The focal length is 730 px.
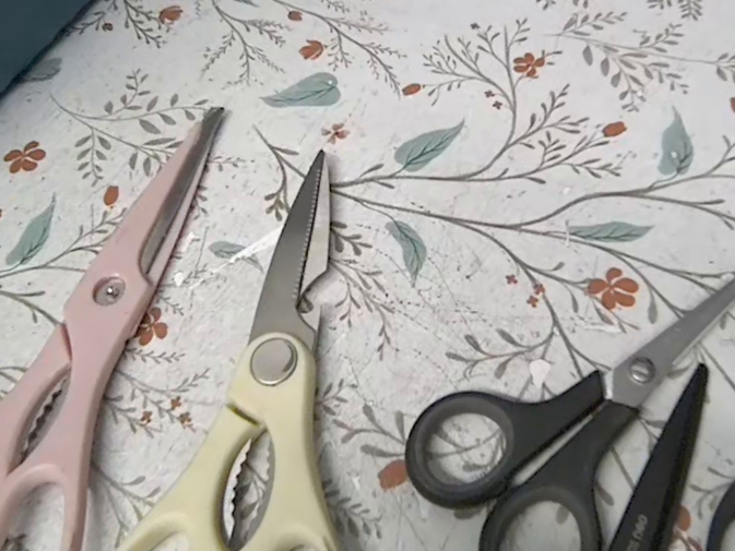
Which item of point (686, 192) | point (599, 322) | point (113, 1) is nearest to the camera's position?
point (599, 322)

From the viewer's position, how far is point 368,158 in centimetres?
29.3

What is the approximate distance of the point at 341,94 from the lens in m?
0.31

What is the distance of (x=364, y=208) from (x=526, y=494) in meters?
0.12

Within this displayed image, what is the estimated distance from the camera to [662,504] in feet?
0.68

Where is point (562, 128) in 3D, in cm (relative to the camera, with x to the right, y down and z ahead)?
(7.9, -5.6, 28.7)

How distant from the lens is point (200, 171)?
29.6 centimetres

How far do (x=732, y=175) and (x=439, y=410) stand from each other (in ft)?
0.46

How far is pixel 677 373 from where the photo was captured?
0.759ft

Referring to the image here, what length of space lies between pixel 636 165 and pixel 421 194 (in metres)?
0.08

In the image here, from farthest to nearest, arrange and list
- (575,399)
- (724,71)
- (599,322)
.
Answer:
1. (724,71)
2. (599,322)
3. (575,399)

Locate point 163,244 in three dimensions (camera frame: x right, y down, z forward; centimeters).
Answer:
(-7.5, -1.2, 27.9)

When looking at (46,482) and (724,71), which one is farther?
(724,71)

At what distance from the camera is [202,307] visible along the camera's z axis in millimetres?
271

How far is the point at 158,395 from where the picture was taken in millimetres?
255

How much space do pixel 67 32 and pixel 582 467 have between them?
29.9 cm

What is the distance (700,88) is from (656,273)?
0.09 meters

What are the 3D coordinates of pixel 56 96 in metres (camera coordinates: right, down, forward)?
(-0.139, -0.076, 0.335)

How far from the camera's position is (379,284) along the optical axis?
264 millimetres

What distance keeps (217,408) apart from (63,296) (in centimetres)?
7.8

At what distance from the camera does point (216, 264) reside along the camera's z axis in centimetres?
27.8

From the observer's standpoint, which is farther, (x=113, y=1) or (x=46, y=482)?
(x=113, y=1)

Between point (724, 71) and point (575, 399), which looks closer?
point (575, 399)
